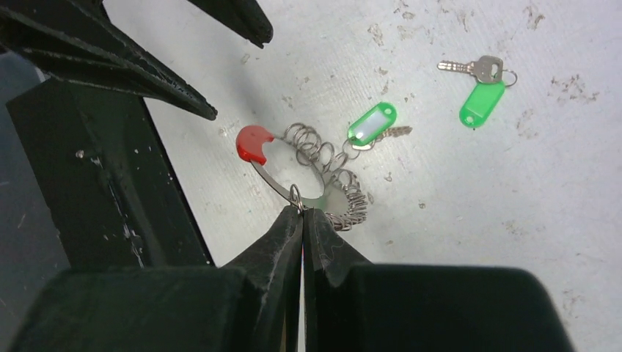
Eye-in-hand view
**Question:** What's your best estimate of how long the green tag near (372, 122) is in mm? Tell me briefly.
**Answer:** Around 48 mm, longest side.

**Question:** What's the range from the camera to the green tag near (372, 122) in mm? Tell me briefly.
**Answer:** Somewhere near 283 mm.

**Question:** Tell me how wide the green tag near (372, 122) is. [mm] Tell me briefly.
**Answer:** 22 mm

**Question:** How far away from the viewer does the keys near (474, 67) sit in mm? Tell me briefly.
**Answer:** Close to 273 mm.

